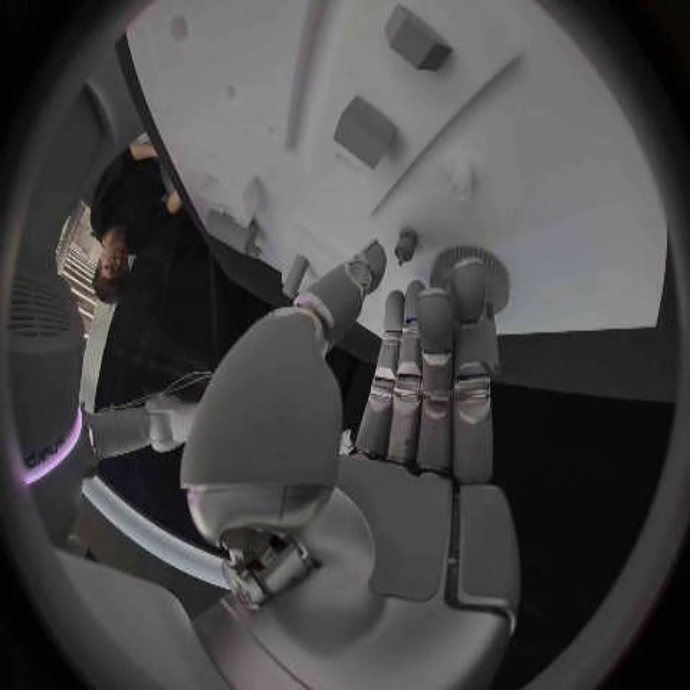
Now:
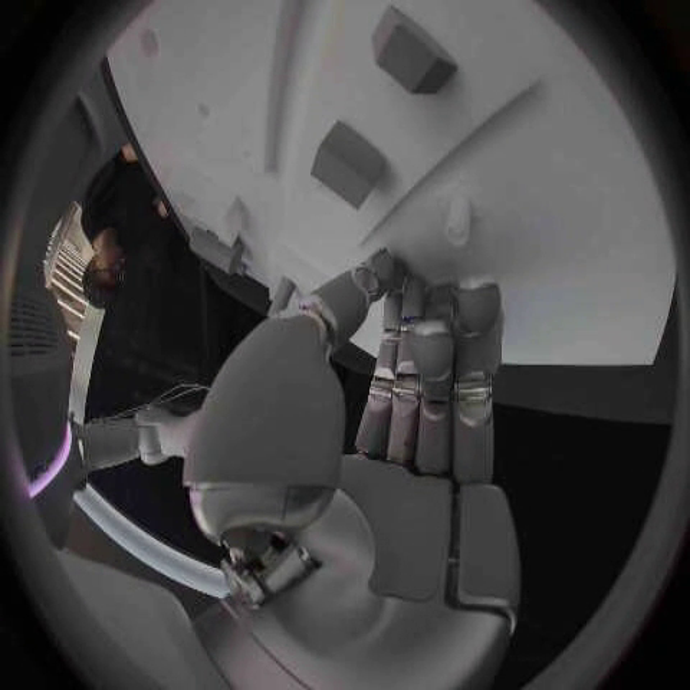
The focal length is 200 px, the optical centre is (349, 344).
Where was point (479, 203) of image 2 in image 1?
[478, 165]
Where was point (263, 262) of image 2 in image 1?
[277, 244]
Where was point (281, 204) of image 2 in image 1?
[298, 180]
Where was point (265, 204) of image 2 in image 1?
[282, 181]
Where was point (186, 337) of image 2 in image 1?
[195, 332]
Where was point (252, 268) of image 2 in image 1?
[265, 251]
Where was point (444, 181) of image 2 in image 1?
[447, 148]
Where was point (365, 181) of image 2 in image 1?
[381, 143]
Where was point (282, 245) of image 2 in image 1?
[297, 221]
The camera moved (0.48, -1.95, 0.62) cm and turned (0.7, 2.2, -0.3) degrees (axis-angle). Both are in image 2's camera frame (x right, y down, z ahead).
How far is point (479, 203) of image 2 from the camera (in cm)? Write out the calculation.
Match in image 1: (478, 165)
Lens distortion: too large to triangulate
Depth: about 6.5 cm
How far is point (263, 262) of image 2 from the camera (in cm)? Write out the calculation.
Match in image 1: (277, 244)
Lens distortion: too large to triangulate
Depth: about 21.6 cm
